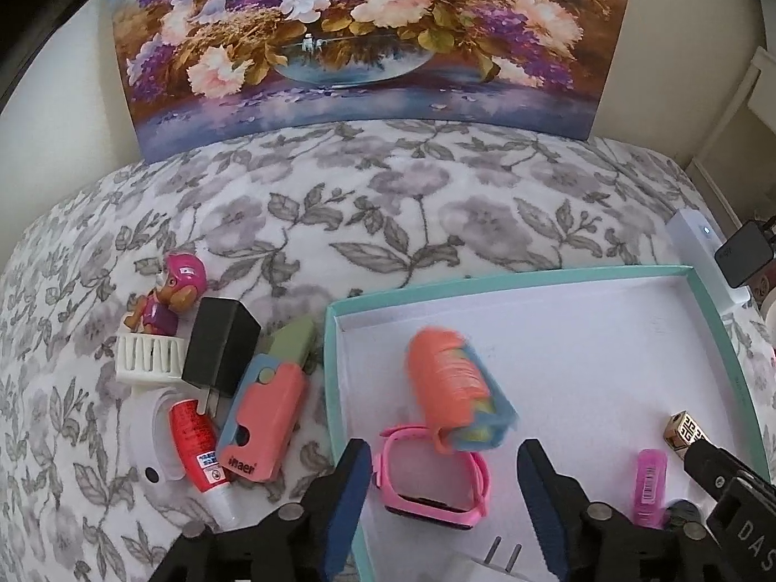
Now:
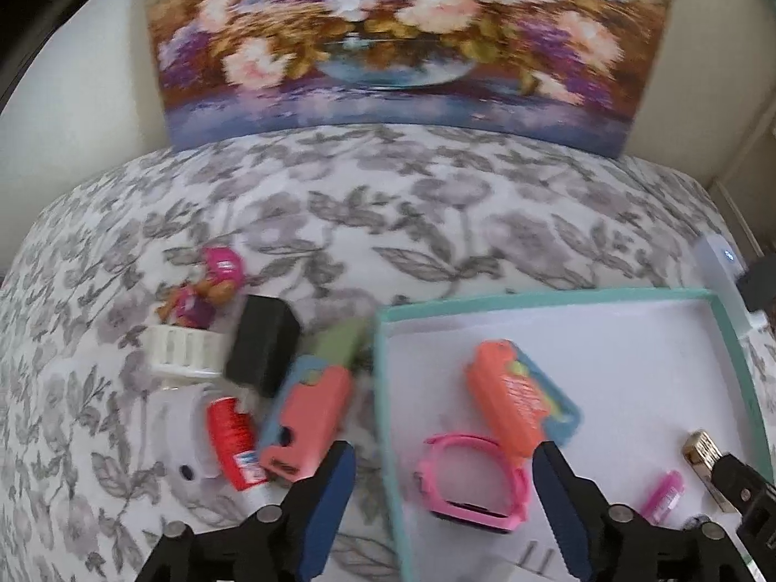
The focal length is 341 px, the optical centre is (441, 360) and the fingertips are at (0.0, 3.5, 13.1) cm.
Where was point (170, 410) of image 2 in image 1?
[136, 415]
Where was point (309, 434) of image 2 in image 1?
[263, 433]
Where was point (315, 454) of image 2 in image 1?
[269, 452]
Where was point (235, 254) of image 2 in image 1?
[197, 260]
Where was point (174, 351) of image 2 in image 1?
[138, 357]
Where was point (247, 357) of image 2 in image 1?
[202, 359]
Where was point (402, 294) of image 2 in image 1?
[358, 287]
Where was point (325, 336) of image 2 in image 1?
[278, 334]
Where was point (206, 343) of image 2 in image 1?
[169, 348]
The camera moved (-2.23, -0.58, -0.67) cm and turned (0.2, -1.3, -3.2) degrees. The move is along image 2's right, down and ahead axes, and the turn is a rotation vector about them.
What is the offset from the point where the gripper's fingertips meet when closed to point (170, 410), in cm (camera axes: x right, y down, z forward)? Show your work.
In image 1: (136, 415)
Lens distortion: too large to triangulate
Estimated depth ≈ 14.0 cm
Right of the camera ≈ -14.7 cm
Down from the camera ≈ 2.7 cm
Offset = (right, down, depth) - fingertips = (-14.7, 2.7, 14.0) - (0.0, 3.5, 13.1) = (-14.7, -0.8, 0.9) cm
If I closed now, would that point be between the fingertips? no
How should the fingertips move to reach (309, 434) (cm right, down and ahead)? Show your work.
In image 1: (263, 433)
Lens distortion: too large to triangulate
Estimated depth ≈ 17.1 cm
Right of the camera ≈ -7.1 cm
Down from the camera ≈ 4.0 cm
Offset = (right, down, depth) - fingertips = (-7.1, 4.0, 17.1) - (0.0, 3.5, 13.1) = (-7.1, 0.5, 4.0) cm
If I closed now, would that point be between the fingertips? no
